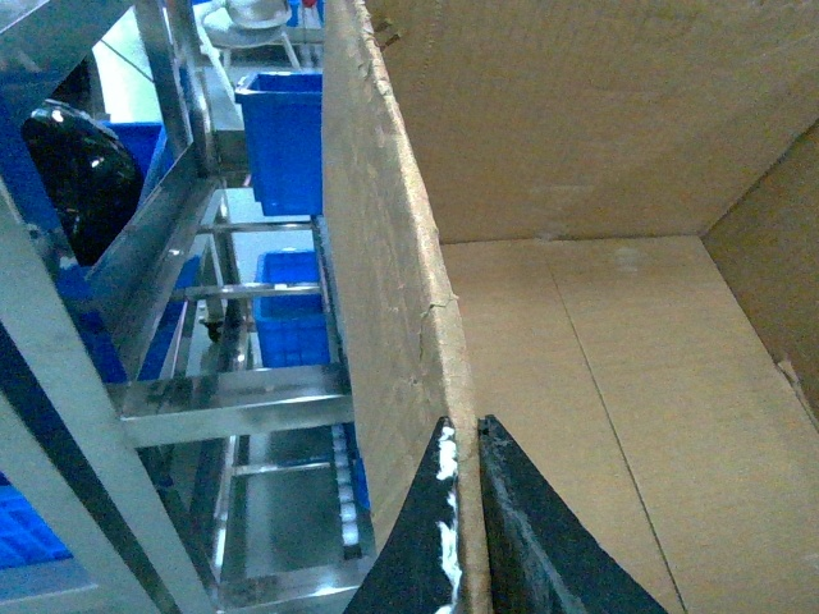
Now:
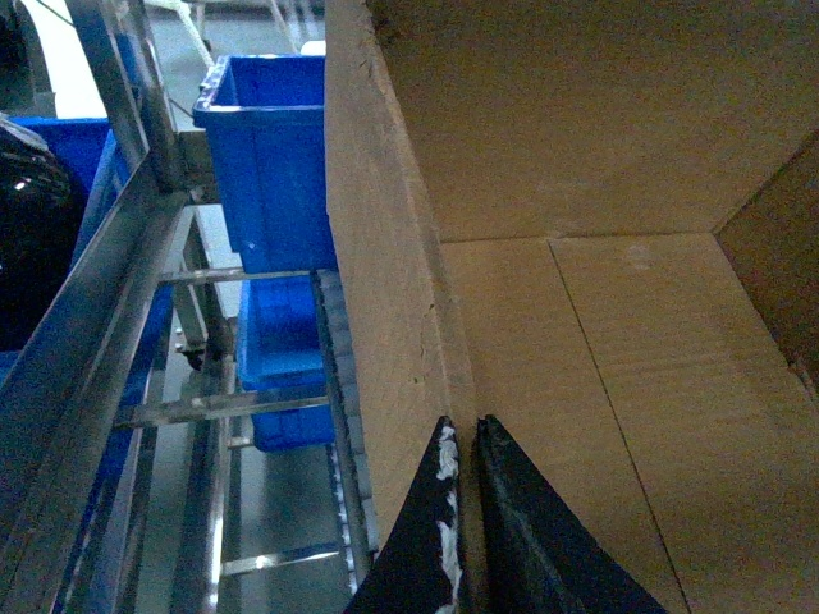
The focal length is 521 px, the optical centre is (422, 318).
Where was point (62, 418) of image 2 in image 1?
[143, 280]
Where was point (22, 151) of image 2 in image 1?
[99, 138]
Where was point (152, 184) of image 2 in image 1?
[194, 167]
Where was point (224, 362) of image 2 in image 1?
[240, 332]
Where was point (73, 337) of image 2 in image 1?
[149, 237]
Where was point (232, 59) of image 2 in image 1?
[258, 74]
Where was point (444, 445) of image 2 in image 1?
on the gripper
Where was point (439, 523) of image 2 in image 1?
on the gripper
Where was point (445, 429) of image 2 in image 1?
on the gripper
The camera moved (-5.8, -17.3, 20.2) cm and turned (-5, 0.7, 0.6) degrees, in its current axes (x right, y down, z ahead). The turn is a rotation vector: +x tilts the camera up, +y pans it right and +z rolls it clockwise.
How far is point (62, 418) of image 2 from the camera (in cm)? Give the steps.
Match in image 1: (143, 280)
Lens distortion: small
With the camera's turn undone = (143, 280) rotated by (5, -0.7, -0.6) degrees = (131, 236)
Parallax in y = 236 - 418 = -182 px
Pixels from centre = 236 - 318 = -82 px
Depth = (focal length * move down - pixels from centre * move ahead) / parallax = (521 * (-17.3) - (-82) * 20.2) / (-182) = (-9013.3 - (-1656.4)) / (-182) = -7356.9 / (-182) = 40.4 cm
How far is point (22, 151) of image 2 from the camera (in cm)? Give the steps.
Match in image 1: (99, 138)
Lens distortion: small
With the camera's turn undone = (99, 138) rotated by (5, -0.7, -0.6) degrees = (76, 87)
Parallax in y = 87 - 151 = -64 px
Pixels from centre = 87 - 318 = -231 px
Depth = (focal length * move down - pixels from centre * move ahead) / parallax = (521 * (-17.3) - (-231) * 20.2) / (-64) = (-9013.3 - (-4666.2)) / (-64) = -4347.1 / (-64) = 67.9 cm
